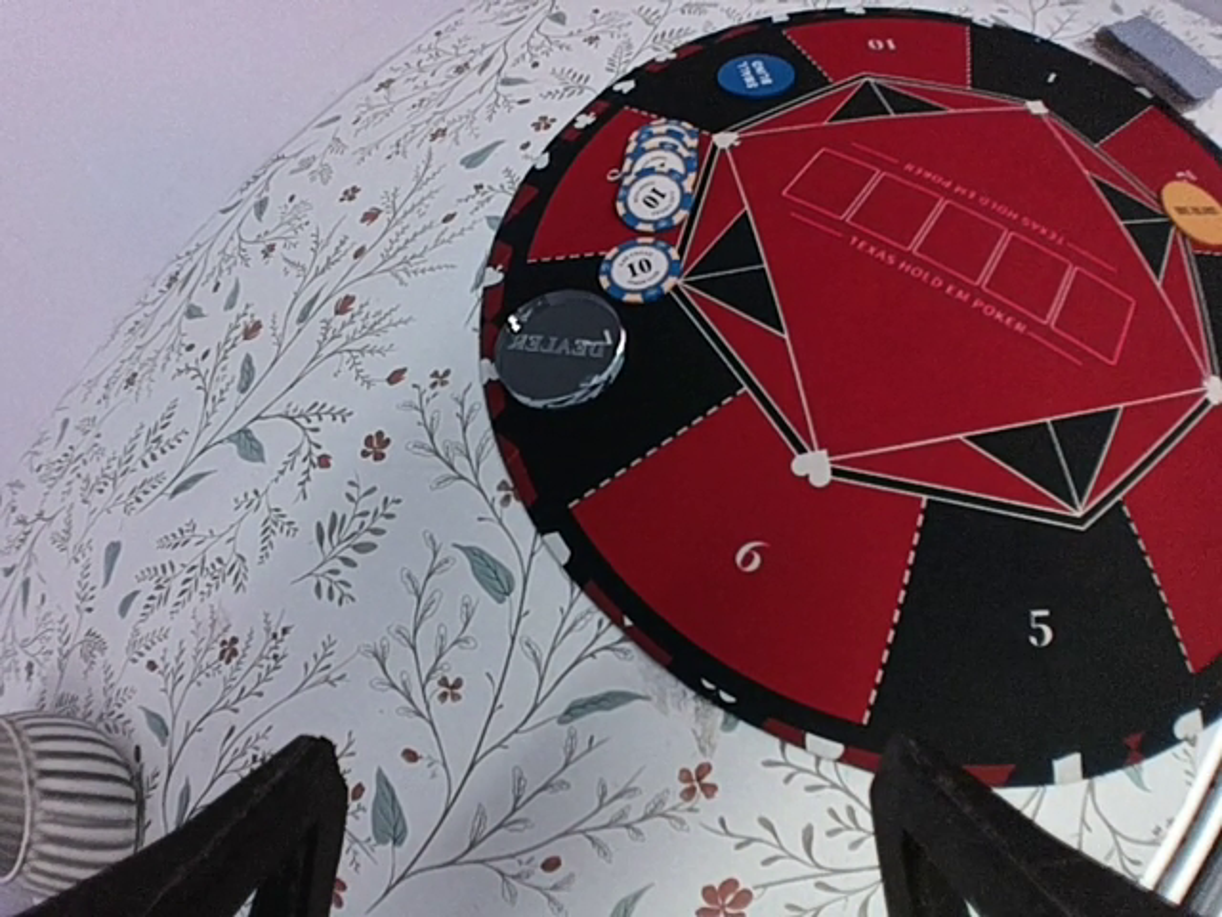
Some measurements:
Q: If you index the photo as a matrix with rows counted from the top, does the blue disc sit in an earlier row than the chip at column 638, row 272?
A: yes
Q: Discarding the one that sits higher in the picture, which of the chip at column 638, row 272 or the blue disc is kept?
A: the chip
